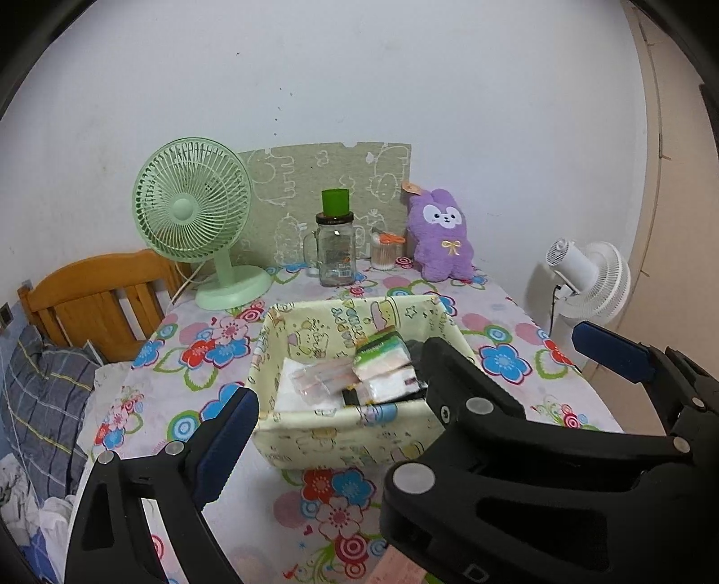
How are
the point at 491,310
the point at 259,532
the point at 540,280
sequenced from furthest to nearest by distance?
the point at 540,280 → the point at 491,310 → the point at 259,532

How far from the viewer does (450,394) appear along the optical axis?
0.07m

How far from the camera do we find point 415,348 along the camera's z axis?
286 millimetres

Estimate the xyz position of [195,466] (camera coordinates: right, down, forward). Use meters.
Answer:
(-0.050, 0.046, 0.063)

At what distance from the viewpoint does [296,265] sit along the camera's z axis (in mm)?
637

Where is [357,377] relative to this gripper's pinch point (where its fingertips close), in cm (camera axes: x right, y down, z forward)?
(-0.4, 2.5, 12.7)

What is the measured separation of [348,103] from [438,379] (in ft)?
2.01

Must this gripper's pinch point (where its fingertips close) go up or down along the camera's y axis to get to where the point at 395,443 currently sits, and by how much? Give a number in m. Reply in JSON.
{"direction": "down", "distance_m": 0.073}

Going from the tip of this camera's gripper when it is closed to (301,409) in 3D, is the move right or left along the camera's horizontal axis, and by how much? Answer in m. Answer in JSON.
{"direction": "left", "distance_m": 0.053}

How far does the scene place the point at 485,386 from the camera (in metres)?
0.07

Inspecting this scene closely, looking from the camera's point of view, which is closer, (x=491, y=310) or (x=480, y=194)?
(x=491, y=310)

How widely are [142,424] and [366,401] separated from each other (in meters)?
0.29

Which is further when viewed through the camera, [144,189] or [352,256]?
[352,256]

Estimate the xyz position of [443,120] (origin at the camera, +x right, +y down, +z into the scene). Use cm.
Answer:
(18.8, -45.0, 50.8)

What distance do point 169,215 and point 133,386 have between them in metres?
0.27

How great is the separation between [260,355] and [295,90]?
55.1 cm

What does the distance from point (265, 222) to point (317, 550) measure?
61.5 cm

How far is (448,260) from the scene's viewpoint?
1.766ft

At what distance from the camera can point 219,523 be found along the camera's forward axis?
0.569 feet

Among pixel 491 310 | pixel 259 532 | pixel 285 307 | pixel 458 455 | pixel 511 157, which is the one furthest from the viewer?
pixel 511 157

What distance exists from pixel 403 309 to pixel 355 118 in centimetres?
45.7

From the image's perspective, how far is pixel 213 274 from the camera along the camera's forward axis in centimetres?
57.3

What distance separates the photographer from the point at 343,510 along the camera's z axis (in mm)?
200

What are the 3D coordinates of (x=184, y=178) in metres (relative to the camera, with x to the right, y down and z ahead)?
(-0.263, -0.201, 0.310)

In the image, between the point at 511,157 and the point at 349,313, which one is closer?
the point at 349,313

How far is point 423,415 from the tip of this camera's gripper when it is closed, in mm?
85

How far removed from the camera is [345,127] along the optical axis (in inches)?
19.63
